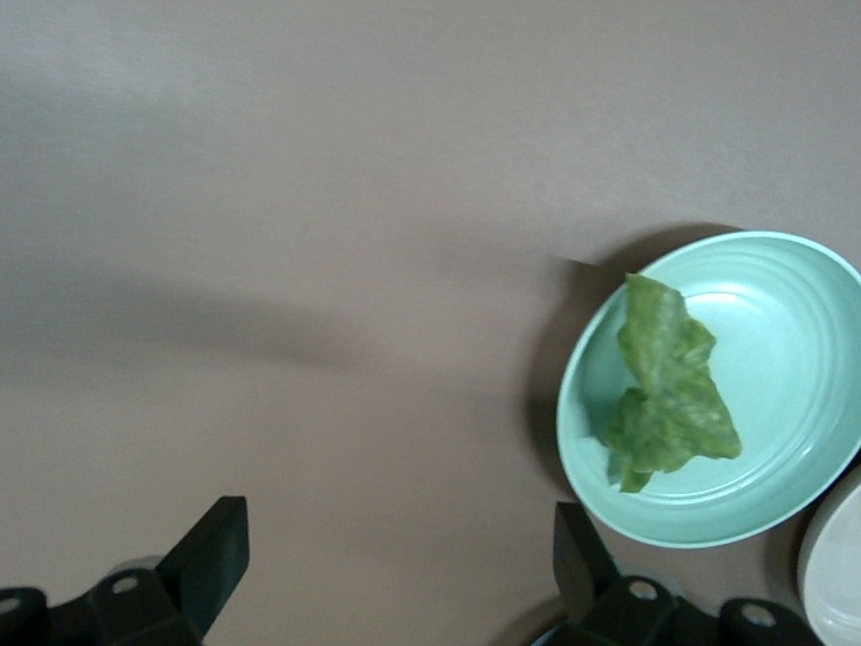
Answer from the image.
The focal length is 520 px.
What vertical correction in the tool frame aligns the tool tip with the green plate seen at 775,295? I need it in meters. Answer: Up: 0.07m.
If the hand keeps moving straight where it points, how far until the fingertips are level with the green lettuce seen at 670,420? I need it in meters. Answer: 0.10m.
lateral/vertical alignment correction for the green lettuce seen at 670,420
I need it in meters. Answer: Right: 0.13m, up: 0.01m.
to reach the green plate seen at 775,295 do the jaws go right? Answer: Yes.
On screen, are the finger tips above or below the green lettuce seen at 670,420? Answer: Below.
